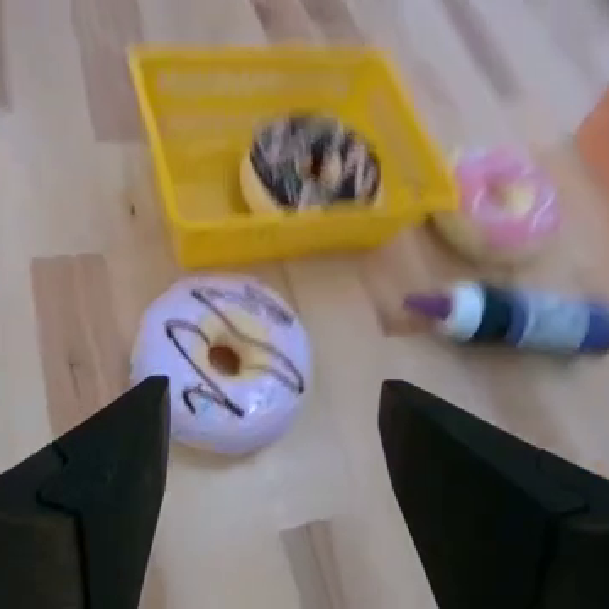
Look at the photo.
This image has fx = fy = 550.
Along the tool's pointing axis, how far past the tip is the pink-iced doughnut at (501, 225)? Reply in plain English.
About 220 millimetres.
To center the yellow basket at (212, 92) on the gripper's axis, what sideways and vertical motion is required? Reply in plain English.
About 18 millimetres left and 61 millimetres up.
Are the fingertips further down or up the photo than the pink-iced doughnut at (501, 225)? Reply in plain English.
The fingertips are further down in the photo.
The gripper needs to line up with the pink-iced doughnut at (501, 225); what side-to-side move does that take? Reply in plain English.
About 150 millimetres right.
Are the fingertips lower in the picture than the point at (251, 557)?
No.
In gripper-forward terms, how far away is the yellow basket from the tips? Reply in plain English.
Around 237 millimetres forward.
